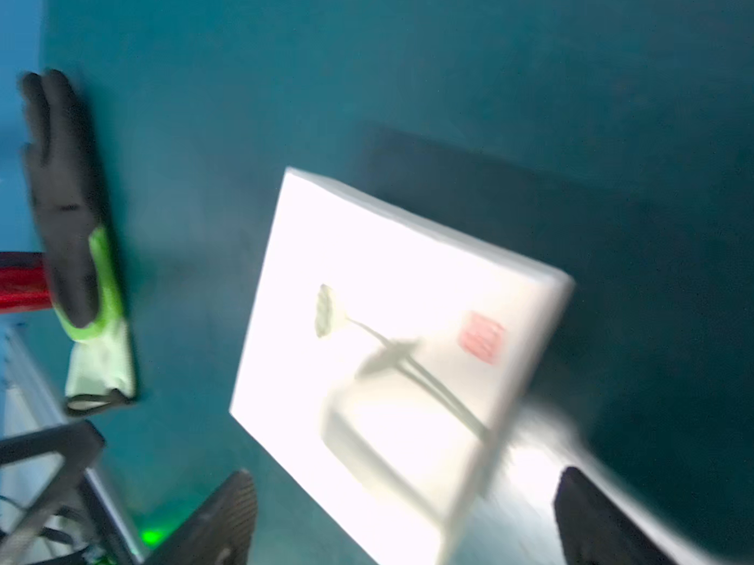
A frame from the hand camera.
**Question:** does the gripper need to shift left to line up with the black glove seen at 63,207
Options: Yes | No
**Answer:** Yes

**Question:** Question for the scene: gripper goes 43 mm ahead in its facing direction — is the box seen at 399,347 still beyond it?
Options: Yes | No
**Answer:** No

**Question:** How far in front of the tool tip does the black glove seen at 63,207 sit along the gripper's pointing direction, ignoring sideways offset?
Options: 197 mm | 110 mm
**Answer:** 197 mm

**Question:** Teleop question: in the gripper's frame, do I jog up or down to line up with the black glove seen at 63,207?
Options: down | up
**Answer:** up

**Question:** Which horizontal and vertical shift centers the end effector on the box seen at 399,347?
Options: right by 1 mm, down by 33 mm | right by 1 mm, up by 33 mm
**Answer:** right by 1 mm, up by 33 mm

